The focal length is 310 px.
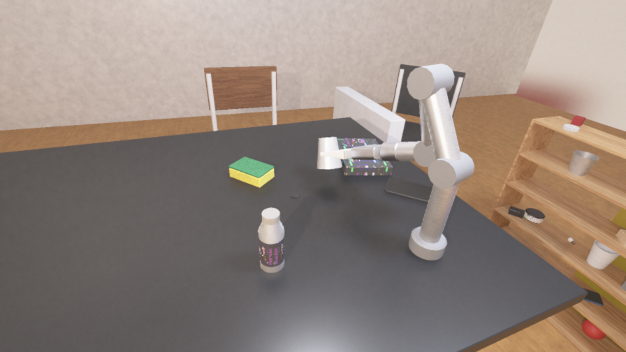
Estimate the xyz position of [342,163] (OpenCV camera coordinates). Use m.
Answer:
(0.087, -0.038, 0.894)

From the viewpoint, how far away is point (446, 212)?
0.556m

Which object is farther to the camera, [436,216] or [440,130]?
[436,216]

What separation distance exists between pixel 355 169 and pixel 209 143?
48.6cm

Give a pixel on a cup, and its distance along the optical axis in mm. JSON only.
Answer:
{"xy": [326, 147], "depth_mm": 775}

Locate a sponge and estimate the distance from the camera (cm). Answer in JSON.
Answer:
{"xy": [251, 171], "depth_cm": 79.5}

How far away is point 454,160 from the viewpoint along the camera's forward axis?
0.508m

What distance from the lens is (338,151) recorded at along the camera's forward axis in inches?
28.00

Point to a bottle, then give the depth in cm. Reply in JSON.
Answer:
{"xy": [271, 241], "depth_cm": 51.8}

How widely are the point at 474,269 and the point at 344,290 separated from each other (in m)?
0.262

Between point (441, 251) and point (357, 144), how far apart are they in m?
0.472

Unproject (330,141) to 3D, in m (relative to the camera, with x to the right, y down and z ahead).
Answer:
(0.043, -0.087, 0.775)

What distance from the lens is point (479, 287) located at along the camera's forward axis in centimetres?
55.2

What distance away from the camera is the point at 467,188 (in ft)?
7.795

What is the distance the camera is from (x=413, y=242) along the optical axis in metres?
0.607

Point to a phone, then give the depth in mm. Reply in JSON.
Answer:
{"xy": [408, 190], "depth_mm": 801}

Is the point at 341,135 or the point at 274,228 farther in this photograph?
the point at 341,135

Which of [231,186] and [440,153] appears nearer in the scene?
[440,153]

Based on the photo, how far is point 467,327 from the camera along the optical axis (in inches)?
19.05

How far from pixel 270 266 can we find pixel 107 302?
0.861 ft

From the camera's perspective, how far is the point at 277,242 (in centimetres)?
52.4
